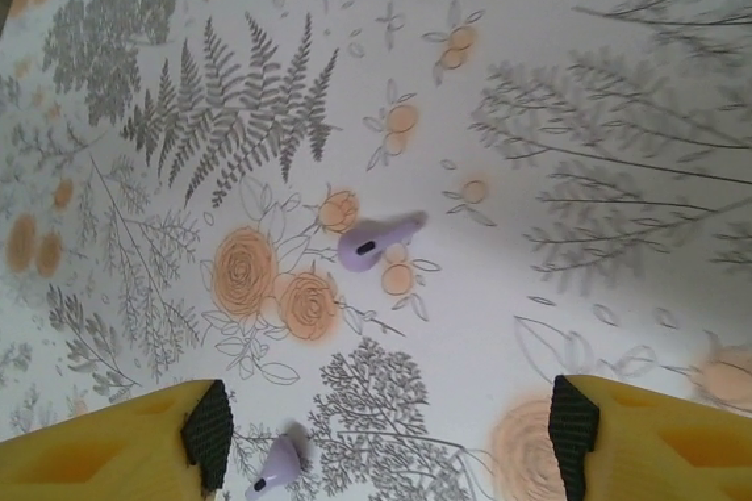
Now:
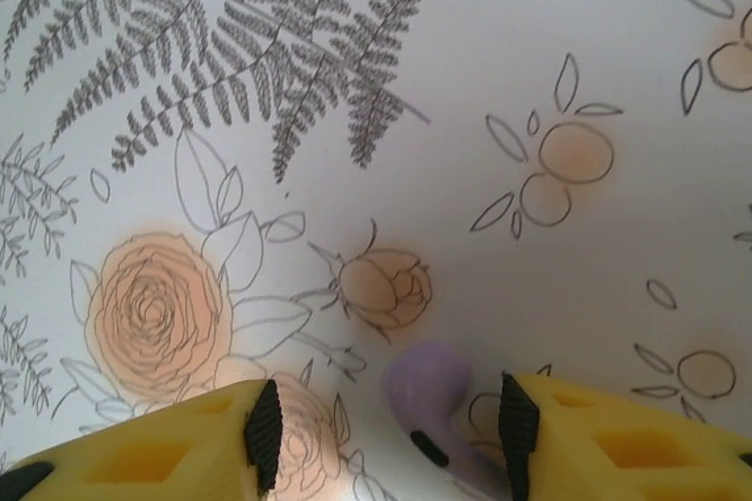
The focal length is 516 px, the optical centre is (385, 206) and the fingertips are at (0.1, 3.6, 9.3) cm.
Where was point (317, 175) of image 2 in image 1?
[301, 173]
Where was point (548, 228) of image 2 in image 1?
[398, 155]
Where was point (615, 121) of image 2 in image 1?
[414, 99]
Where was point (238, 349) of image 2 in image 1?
[281, 270]
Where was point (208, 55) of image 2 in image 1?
[247, 139]
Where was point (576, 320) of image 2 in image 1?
[417, 191]
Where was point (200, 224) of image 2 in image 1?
[255, 217]
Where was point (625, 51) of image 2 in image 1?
[410, 69]
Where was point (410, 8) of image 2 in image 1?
[325, 85]
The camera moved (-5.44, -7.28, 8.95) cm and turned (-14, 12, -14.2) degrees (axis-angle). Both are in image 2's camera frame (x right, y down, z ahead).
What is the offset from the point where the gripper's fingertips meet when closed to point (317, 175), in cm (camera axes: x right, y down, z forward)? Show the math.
Match in image 1: (301, 173)
Lens distortion: small
With the camera's turn undone = (301, 173) rotated by (14, -12, 14.2) degrees = (206, 0)
Parallax in y = 0 - 175 = -175 px
Pixels from centre = 0 - 206 = -206 px
Depth = (focal length * move down - pixels from centre * move ahead) / parallax = (516 * (-7.28) - (-206) * 8.95) / (-175) = (-3756.48 - (-1843.7)) / (-175) = -1912.78 / (-175) = 10.9 cm
Right of the camera = (x - centre x) * depth / focal length = (317 - 385) * 10.9 / 516 = -1.4 cm
Down from the camera = (y - centre y) * depth / focal length = (175 - 206) * 10.9 / 516 = -0.7 cm
From the fingertips = (right, down, depth) - fingertips = (-1.4, -0.7, 10.9) - (0.1, 3.6, 9.3) = (-1.5, -4.3, 1.6) cm
Is that point where the fingertips would close? no
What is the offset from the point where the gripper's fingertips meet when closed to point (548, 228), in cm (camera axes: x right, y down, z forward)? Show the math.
Match in image 1: (398, 155)
Lens distortion: small
With the camera's turn undone = (398, 155) rotated by (14, -12, 14.2) degrees = (317, 12)
Parallax in x = 317 - 548 = -231 px
Pixels from centre = 317 - 385 = -68 px
Depth = (focal length * move right - pixels from centre * move ahead) / parallax = (516 * (-5.44) - (-68) * 8.95) / (-231) = (-2807.04 - (-608.6)) / (-231) = -2198.44 / (-231) = 9.5 cm
Right of the camera = (x - centre x) * depth / focal length = (548 - 385) * 9.5 / 516 = 3.0 cm
Down from the camera = (y - centre y) * depth / focal length = (228 - 206) * 9.5 / 516 = 0.4 cm
From the fingertips = (right, down, depth) - fingertips = (3.0, 0.4, 9.5) - (0.1, 3.6, 9.3) = (2.9, -3.2, 0.2) cm
Is that point where the fingertips would close? no
